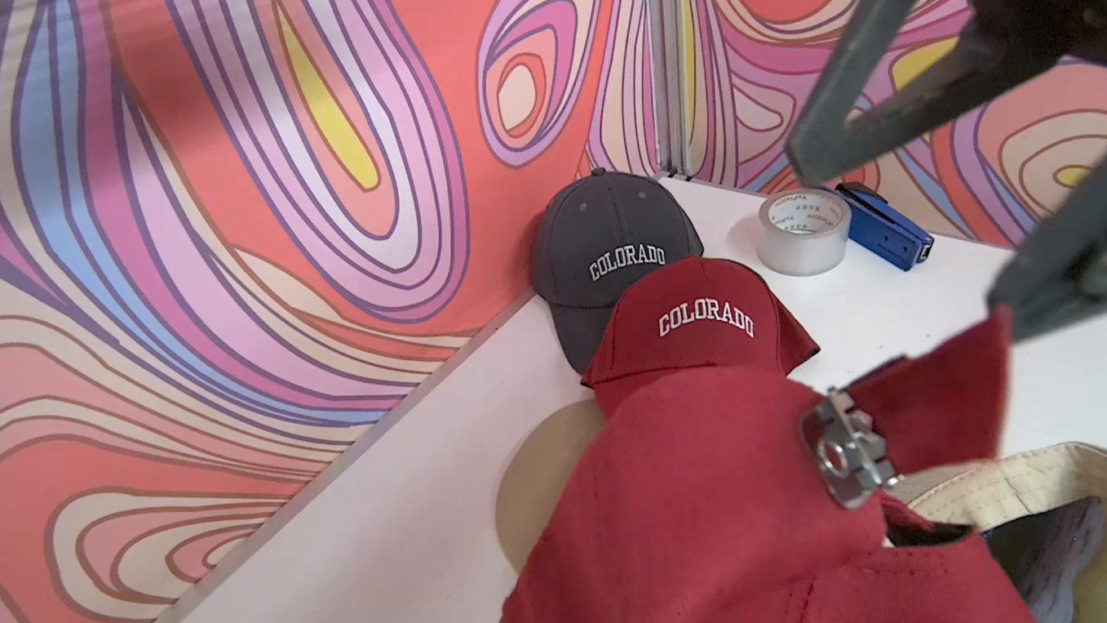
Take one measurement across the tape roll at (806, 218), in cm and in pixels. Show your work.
Actual size ~ 8.8 cm
Edges: (764, 231), (849, 233)
Size in the image = sqrt((849 - 764)**2 + (233 - 231)**2) = 85 px
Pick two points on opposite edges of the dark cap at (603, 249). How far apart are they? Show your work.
Actual size ~ 16.8 cm
Edges: (549, 304), (664, 188)
Size in the image = sqrt((664 - 549)**2 + (304 - 188)**2) = 163 px
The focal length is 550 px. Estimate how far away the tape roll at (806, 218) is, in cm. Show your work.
Depth = focal length * actual size / size in the image = 550 * 8.8 / 85 = 56.9 cm
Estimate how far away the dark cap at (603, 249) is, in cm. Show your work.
Depth = focal length * actual size / size in the image = 550 * 16.8 / 163 = 56.7 cm
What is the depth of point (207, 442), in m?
0.440
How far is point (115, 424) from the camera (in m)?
0.387
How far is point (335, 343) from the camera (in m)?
0.506
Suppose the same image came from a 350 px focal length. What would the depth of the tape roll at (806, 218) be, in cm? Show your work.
Depth = focal length * actual size / size in the image = 350 * 8.8 / 85 = 36.2 cm
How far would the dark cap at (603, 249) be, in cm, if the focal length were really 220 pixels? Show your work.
Depth = focal length * actual size / size in the image = 220 * 16.8 / 163 = 22.7 cm
